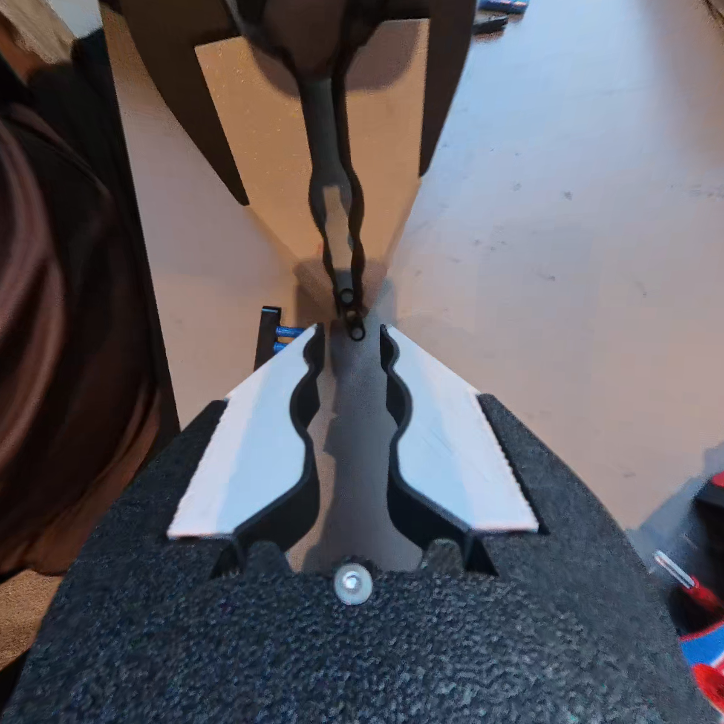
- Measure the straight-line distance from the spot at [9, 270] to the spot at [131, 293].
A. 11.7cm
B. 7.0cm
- B.
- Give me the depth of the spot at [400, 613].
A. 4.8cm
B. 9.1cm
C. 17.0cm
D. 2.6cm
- A.
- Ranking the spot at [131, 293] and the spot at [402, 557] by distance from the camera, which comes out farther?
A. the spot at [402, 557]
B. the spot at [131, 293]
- B.
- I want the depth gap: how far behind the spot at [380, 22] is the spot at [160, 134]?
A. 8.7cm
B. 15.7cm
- A.
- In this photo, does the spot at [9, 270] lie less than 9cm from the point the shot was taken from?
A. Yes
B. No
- B.
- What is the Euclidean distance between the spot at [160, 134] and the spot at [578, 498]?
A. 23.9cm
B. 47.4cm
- A.
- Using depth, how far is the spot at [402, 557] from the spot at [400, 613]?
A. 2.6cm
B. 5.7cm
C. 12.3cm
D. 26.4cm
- C.
